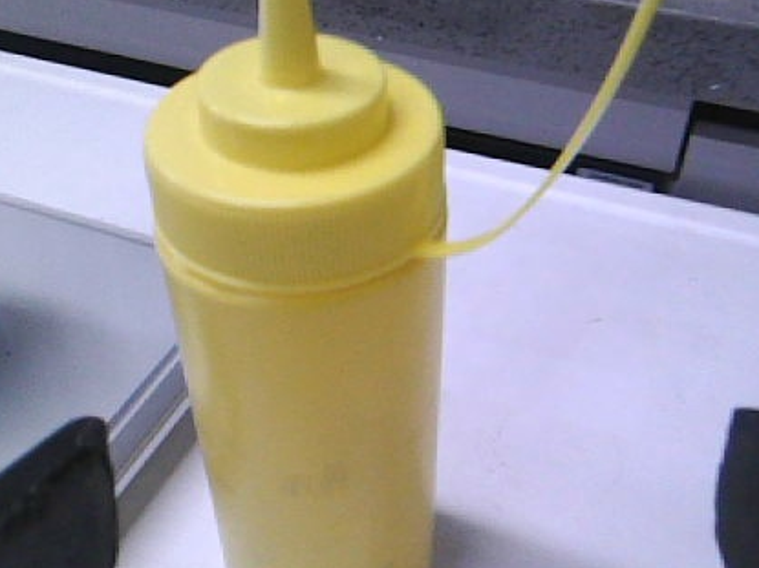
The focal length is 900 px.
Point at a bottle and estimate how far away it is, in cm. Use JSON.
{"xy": [295, 154], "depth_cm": 16.4}
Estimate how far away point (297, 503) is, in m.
0.210
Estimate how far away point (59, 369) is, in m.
0.302
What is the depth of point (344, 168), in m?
0.168
